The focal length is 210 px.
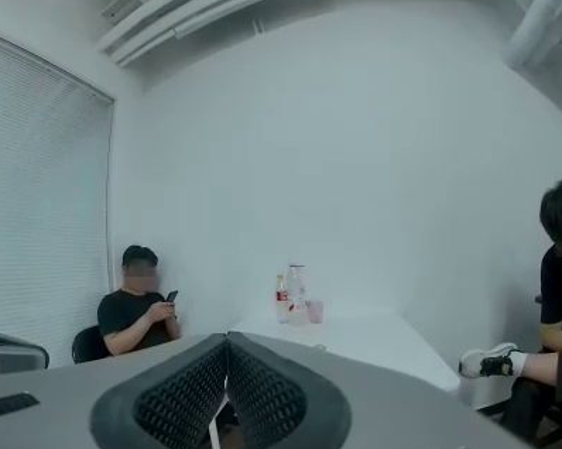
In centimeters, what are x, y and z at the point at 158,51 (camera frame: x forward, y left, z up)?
(146.2, 104.5, 165.6)

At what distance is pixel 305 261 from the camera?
107.8 cm

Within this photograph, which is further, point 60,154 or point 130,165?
point 130,165

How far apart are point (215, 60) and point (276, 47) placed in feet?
1.510

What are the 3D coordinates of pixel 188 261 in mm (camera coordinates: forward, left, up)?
(1220, 565, -235)

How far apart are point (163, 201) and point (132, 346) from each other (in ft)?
3.052

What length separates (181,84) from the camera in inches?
53.32

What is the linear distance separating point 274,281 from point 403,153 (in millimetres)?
916

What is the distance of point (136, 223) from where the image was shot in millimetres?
1267

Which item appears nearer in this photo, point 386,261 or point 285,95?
point 386,261

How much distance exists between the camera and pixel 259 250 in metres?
1.131

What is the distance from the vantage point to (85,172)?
944mm

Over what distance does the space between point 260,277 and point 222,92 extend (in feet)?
3.962

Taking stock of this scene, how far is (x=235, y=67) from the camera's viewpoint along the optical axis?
1.258m

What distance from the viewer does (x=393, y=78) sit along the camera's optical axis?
104.2cm

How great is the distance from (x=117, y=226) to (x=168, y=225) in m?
0.350

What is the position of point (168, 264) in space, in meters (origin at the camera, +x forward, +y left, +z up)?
(1.251, 0.727, -0.268)

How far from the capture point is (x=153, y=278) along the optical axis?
1.132 metres

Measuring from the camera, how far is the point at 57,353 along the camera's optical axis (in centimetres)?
61.1

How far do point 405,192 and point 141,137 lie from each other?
1812 millimetres
